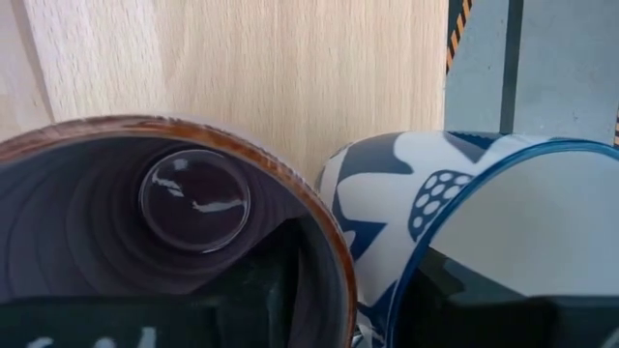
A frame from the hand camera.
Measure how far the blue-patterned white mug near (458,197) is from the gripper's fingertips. Roughly 46 millimeters
